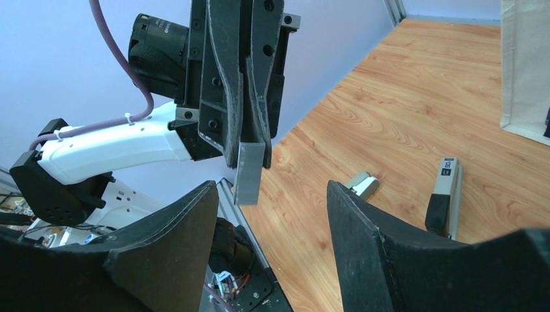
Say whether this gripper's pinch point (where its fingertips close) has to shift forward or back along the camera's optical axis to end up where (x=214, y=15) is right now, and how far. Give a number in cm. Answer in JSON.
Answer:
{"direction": "forward", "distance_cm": 2.4}

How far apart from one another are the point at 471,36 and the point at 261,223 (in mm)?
637

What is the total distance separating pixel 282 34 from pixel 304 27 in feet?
1.936

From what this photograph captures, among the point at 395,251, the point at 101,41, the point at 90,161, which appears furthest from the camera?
the point at 101,41

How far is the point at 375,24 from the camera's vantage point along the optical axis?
823 mm

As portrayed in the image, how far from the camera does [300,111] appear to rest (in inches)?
33.70

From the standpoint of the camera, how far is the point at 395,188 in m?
0.517

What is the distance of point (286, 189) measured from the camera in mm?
684

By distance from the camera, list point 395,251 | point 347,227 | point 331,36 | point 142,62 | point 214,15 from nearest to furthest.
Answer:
point 395,251, point 347,227, point 214,15, point 142,62, point 331,36

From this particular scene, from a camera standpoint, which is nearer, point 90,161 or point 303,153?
point 90,161

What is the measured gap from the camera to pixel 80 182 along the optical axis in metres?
0.375

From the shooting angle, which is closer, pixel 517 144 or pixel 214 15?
pixel 214 15

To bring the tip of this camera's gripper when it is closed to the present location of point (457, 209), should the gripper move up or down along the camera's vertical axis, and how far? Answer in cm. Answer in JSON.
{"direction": "down", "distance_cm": 6.8}

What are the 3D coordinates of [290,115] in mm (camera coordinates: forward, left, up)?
(850, -57, 119)

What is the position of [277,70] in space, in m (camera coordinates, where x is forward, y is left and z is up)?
(0.215, -0.004, 0.065)

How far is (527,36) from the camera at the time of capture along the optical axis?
339 millimetres

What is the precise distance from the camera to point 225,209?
77.7cm

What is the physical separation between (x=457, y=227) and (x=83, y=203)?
1.804ft

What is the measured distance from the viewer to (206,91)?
194 millimetres

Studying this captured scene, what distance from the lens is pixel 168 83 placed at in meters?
0.280

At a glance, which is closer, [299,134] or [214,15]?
[214,15]

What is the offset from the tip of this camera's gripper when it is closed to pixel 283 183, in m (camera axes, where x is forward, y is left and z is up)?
(0.553, -0.035, -0.055)

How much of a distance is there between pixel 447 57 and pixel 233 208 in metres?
0.633

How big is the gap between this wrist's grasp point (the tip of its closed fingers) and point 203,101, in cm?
8.3

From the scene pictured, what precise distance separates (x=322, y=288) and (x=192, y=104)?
0.419 metres

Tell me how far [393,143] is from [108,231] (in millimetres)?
544

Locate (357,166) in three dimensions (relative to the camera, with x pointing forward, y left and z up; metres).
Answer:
(0.599, -0.183, -0.026)
